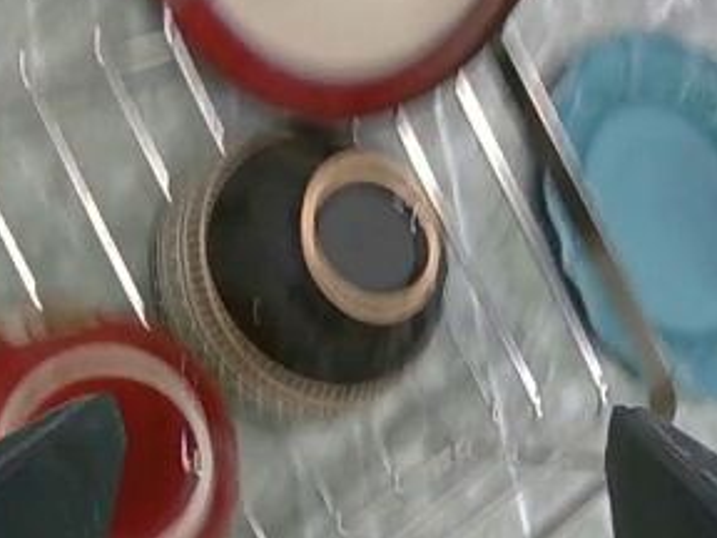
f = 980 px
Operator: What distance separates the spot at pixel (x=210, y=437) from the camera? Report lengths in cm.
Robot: 27.8 cm.
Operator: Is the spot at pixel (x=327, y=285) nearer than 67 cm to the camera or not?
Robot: Yes.
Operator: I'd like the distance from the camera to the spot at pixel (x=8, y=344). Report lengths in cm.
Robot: 27.0 cm.
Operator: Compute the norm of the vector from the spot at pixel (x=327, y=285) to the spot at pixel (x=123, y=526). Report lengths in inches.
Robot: 3.9 in.
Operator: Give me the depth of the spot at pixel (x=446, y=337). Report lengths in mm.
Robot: 440 mm.
